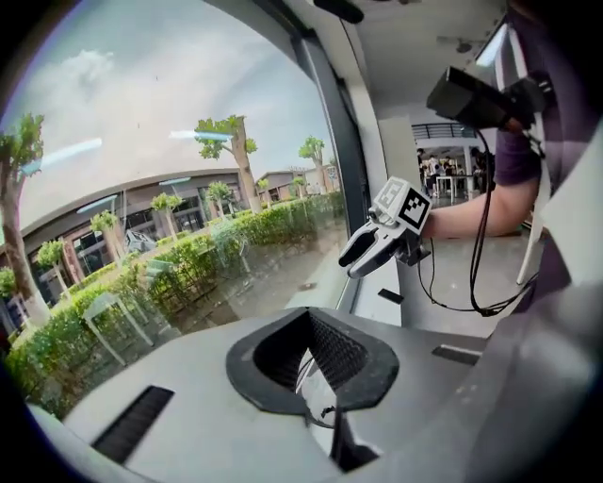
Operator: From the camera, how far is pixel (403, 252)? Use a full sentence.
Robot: Measured from the camera, pixel (403, 252) is 22.3 cm away.
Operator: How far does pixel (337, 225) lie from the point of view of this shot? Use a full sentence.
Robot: Pixel (337, 225) is at a depth of 86.3 cm.
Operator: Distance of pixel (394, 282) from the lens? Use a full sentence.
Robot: Along the camera's viewing axis, pixel (394, 282) is 83.4 cm out.
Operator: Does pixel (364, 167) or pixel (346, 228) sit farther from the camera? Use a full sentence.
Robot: Comparing pixel (346, 228) and pixel (364, 167), the more distant object is pixel (364, 167).
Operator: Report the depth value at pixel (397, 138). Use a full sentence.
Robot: From where the picture was taken, pixel (397, 138) is about 117.0 cm away.
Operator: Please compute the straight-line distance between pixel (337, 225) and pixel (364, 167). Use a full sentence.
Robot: In the real scene, pixel (337, 225) and pixel (364, 167) are separated by 103.4 cm, point to point.
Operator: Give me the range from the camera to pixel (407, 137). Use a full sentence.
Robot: In this image, the depth of pixel (407, 137) is roughly 111.1 cm.
